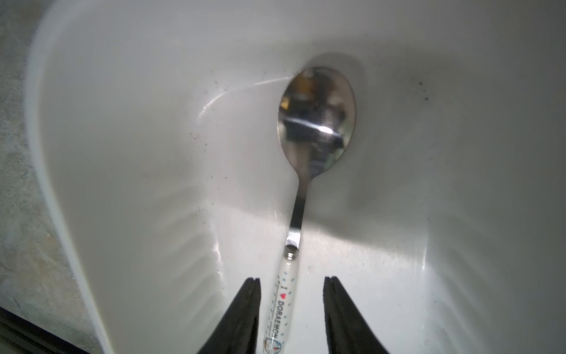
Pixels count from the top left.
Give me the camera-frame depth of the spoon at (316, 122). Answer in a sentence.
From where the picture was taken, the spoon at (316, 122) is about 0.089 m away.

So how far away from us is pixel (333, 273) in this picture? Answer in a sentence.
Relative to the camera, pixel (333, 273) sits at a depth of 0.121 m.

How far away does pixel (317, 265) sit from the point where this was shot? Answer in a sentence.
The camera is separated from pixel (317, 265) by 0.123 m.

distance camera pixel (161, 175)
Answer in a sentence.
The distance from the camera to pixel (161, 175) is 0.114 m.

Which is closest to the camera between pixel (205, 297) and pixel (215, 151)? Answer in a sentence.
Between pixel (205, 297) and pixel (215, 151), the lens is nearest to pixel (215, 151).

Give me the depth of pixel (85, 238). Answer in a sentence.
The z-distance from the camera to pixel (85, 238) is 0.095 m.

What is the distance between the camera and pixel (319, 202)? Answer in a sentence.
From the viewpoint of this photo, pixel (319, 202) is 0.112 m away.

